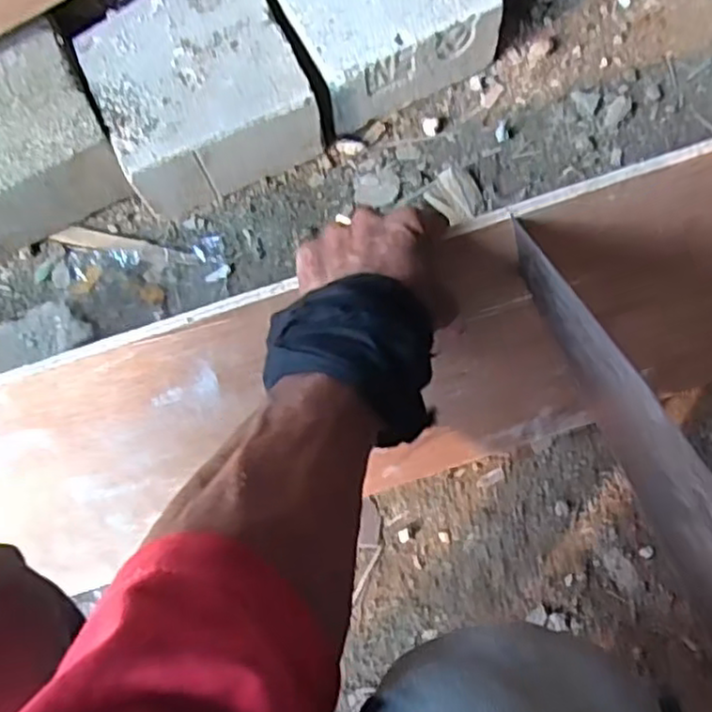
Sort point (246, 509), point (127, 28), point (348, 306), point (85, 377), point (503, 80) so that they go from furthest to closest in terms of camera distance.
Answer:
point (503, 80), point (127, 28), point (85, 377), point (348, 306), point (246, 509)

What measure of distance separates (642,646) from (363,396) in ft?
1.288

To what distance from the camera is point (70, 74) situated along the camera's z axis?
72.1 centimetres

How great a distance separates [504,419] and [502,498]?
8.9cm

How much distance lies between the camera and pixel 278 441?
0.990 ft

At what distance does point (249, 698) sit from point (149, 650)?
0.107 ft

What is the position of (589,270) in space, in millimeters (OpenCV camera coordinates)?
(163, -60, 495)

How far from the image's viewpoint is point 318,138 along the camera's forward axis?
75.5 cm

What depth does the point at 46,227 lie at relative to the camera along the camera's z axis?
0.744 meters

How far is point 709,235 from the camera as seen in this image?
1.680ft

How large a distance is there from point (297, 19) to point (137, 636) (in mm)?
679

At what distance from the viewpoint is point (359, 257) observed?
0.418m

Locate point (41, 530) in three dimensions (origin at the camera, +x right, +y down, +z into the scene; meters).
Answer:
(-0.253, 0.140, 0.573)

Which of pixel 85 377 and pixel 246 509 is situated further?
pixel 85 377

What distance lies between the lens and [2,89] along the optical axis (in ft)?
2.358

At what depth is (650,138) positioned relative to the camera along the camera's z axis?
0.764 metres

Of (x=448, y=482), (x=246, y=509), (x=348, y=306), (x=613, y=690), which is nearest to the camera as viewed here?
(x=613, y=690)

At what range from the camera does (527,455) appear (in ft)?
2.159

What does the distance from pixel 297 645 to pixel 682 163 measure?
0.394 m

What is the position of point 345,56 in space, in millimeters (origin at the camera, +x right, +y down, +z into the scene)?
(-11, -300, 711)

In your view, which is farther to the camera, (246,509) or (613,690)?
(246,509)

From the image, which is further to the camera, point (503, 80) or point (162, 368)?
point (503, 80)

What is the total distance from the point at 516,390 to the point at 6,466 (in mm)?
398
